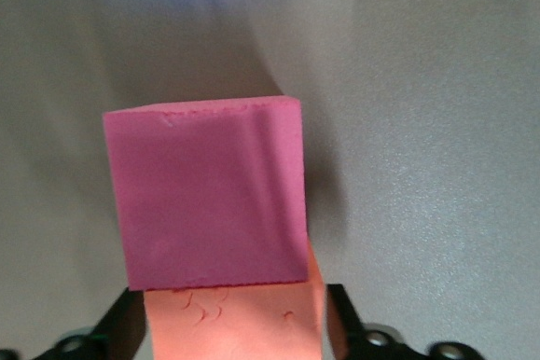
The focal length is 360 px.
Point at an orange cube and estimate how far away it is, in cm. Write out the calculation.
Location: (234, 333)
Opposite edges: (151, 337), (322, 315)
Size in the image = √((322 - 151)² + (337 - 315)²) = 172 px
True size ≈ 6.0 cm
Distance from the camera = focal length · true size / size in the image = 360 · 6.0 / 172 = 12.6 cm
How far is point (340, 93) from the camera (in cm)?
16.0
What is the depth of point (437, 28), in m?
0.150
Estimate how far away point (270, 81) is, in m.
0.162
